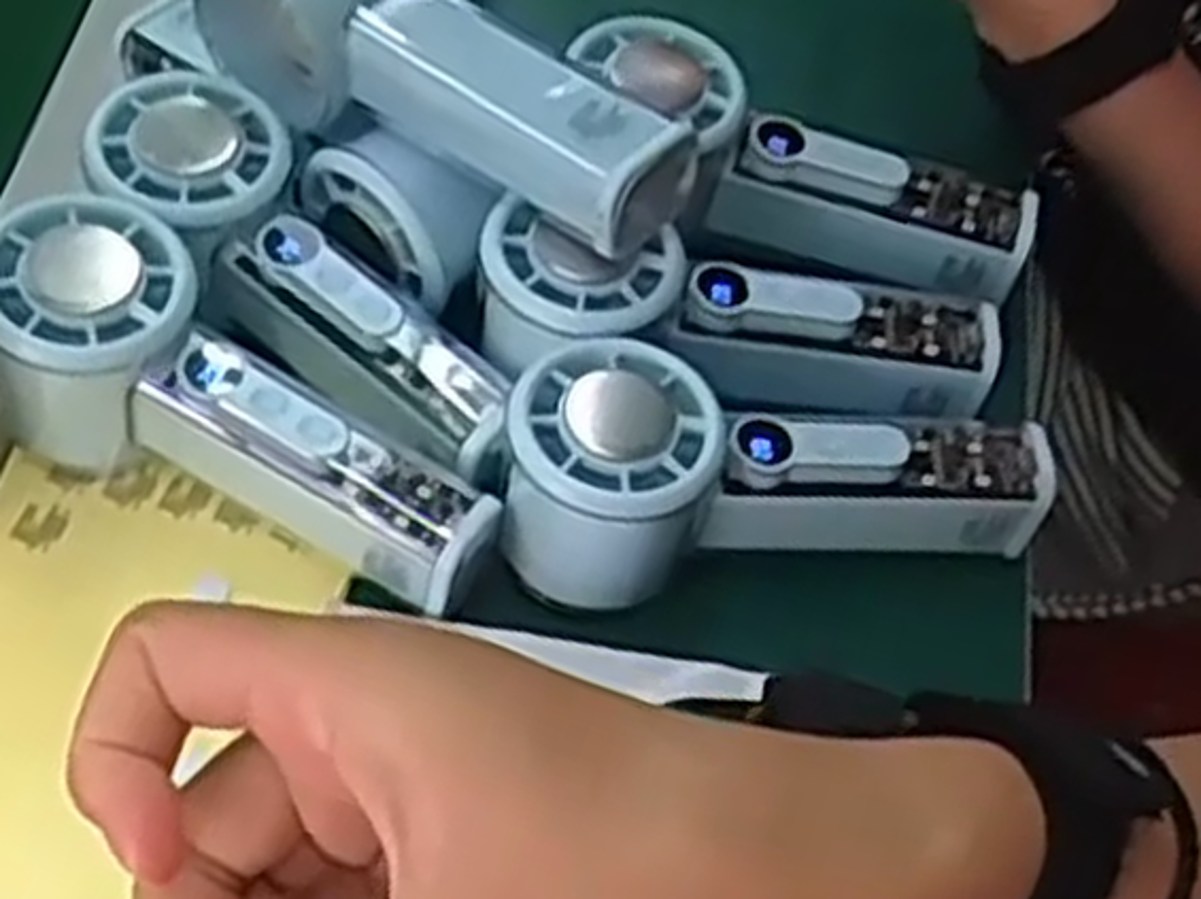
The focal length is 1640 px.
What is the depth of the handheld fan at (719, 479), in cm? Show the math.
Edge pixels: (505, 479), (1056, 479)
Actual size ≈ 15.7 cm
Size in the image = 1056 - 505 = 551 px
Depth = focal length × actual size / size in the image = 1640 × 15.7 / 551 = 46.7 cm
